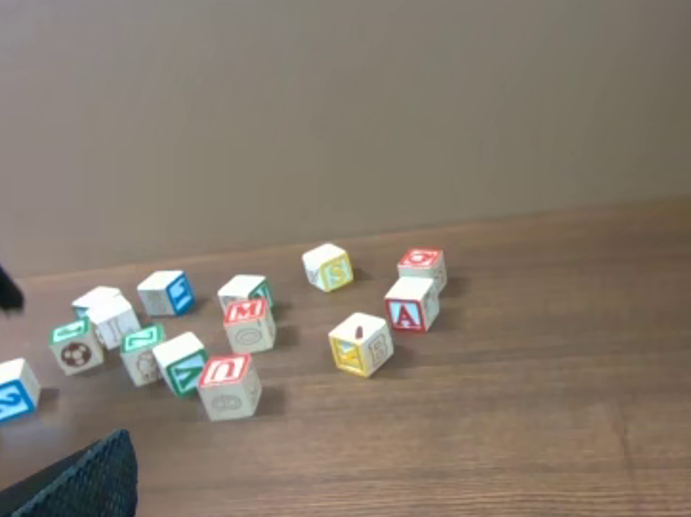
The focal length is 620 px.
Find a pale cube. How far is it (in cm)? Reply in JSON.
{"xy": [361, 348], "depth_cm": 41.4}
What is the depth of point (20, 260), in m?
0.68
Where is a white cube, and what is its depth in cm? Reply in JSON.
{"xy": [6, 392], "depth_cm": 43.7}
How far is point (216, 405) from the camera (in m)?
0.40
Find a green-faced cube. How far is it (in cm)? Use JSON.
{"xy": [180, 353], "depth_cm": 43.1}
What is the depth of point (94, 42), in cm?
57.2
